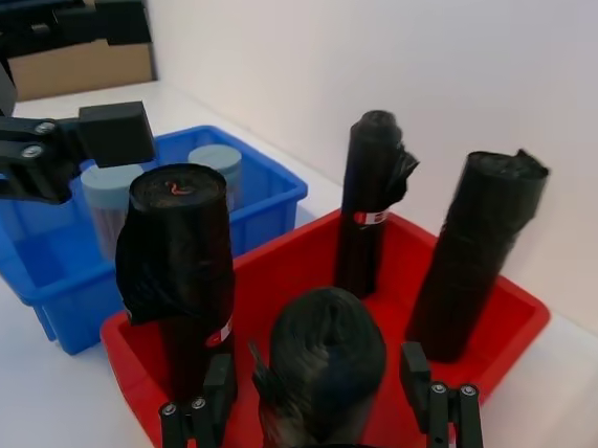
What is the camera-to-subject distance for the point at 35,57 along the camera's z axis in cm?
64.4

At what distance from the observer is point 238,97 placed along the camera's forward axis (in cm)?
62.0

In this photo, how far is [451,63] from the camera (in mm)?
361

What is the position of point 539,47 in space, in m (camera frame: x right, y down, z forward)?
(0.182, -0.133, 0.306)

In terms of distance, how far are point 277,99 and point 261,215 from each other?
0.837ft

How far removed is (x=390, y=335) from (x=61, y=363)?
0.815 feet

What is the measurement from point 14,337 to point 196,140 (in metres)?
0.260

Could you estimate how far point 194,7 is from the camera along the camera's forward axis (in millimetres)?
617

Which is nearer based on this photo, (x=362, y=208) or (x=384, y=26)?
(x=362, y=208)

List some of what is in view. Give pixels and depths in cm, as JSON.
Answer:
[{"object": "bright-blue plastic bin", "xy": [69, 290], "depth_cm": 26.3}]

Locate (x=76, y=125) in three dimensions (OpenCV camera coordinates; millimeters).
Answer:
(-65, -29, 122)

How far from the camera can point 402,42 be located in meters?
0.390

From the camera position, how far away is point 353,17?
420 millimetres

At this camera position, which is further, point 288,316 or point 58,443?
point 58,443

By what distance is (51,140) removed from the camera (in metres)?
0.118

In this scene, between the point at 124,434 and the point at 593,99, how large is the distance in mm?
394

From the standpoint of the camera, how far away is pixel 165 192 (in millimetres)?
191

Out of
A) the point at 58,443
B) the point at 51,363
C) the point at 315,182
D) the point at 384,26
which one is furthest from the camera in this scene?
the point at 315,182
